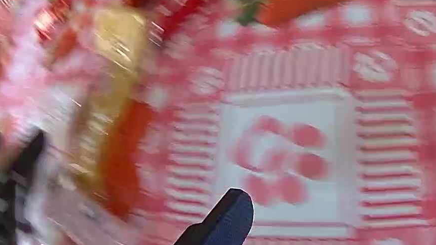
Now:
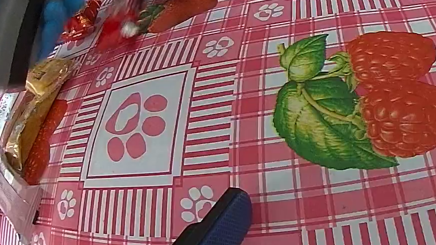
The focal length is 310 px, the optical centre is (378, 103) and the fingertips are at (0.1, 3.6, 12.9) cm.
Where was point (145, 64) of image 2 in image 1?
[269, 74]
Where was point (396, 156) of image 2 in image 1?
out of view
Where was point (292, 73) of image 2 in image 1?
out of view
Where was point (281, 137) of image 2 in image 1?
out of view
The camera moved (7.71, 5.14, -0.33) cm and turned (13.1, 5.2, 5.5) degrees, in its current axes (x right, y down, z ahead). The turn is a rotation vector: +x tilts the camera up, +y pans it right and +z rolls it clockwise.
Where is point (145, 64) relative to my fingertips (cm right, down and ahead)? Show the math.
Same point in image 1: (269, 74)
Lens distortion: too large to triangulate
Estimated depth ≈ 15.5 cm
Right of the camera ≈ -14.9 cm
Down from the camera ≈ -2.5 cm
Offset = (right, down, depth) - fingertips = (-14.9, -2.5, 15.5) - (0.1, 3.6, 12.9) = (-15.0, -6.1, 2.6) cm
If I closed now, would that point be between the fingertips? no
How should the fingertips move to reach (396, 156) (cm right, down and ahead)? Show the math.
Same point in image 1: out of view, so can't triangulate
Estimated depth ≈ 12.4 cm
Right of the camera = (x - centre x) · depth / focal length = (396 - 378) · 12.4 / 310 = 0.7 cm
Down from the camera = (y - centre y) · depth / focal length = (156 - 103) · 12.4 / 310 = 2.1 cm
Offset = (right, down, depth) - fingertips = (0.7, 2.1, 12.4) - (0.1, 3.6, 12.9) = (0.6, -1.5, -0.5) cm
If I closed now, would that point be between the fingertips? maybe
